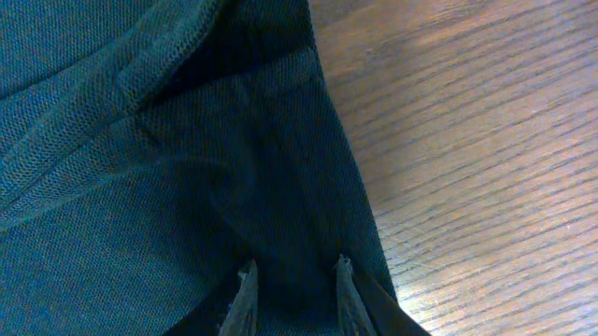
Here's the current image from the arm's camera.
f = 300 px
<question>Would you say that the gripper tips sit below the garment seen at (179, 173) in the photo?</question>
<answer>yes</answer>
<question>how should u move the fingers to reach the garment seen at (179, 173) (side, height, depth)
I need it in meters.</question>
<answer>left 0.03, up 0.03, forward 0.01</answer>
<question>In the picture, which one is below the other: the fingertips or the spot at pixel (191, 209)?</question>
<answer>the fingertips</answer>
